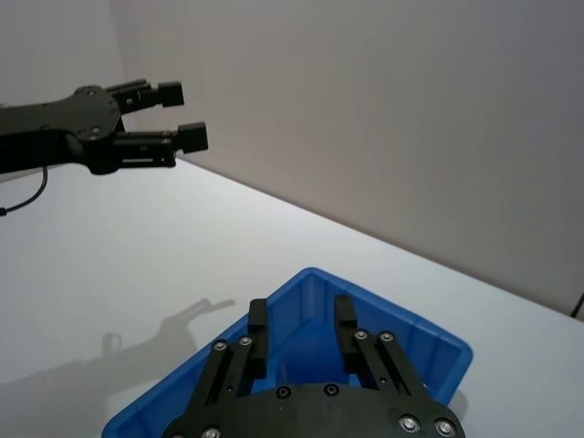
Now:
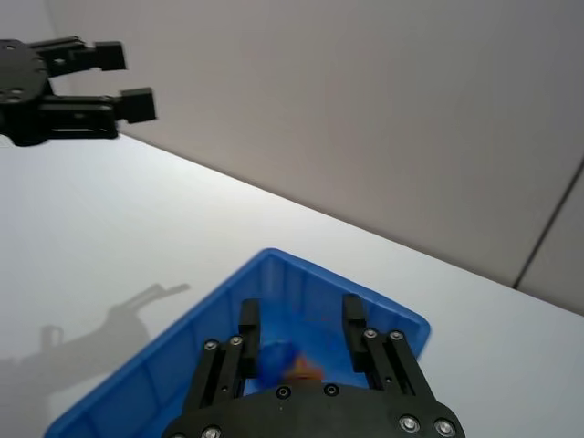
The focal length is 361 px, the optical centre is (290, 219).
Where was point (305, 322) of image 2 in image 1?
hidden
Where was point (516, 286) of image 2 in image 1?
[574, 314]
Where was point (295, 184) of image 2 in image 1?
[339, 206]
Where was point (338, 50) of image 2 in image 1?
[380, 77]
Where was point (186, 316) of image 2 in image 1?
[231, 329]
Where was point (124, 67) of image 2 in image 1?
[182, 102]
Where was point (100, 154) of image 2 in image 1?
[161, 178]
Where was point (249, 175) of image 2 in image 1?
[295, 197]
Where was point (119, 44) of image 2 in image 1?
[179, 83]
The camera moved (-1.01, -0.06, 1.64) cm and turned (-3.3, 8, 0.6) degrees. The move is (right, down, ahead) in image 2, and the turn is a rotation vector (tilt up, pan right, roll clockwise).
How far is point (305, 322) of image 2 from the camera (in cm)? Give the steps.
In image 1: hidden, so can't triangulate
Depth ≈ 37.9 cm
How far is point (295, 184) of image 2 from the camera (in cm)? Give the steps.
In image 1: (339, 206)
Lens distortion: small
Without the rotation = (339, 206) rotated by (3.3, -8, -0.6) degrees = (288, 185)
Disparity in x = 288 - 295 = -7 px, too small to triangulate
Depth ≈ 57.2 cm
